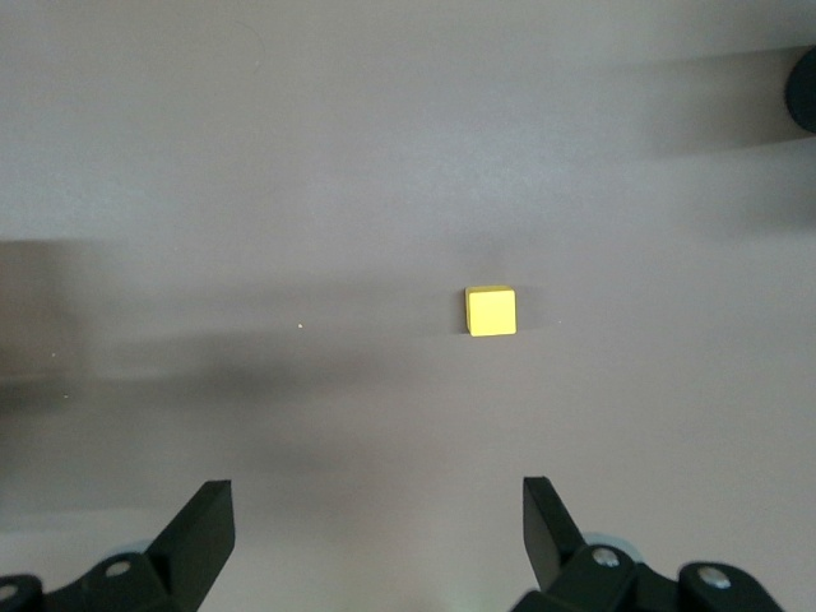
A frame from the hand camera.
Seen from the gripper's frame, the fingertips reach the yellow block by moving 3.9 in to the right, 0.7 in up and 15.1 in forward.
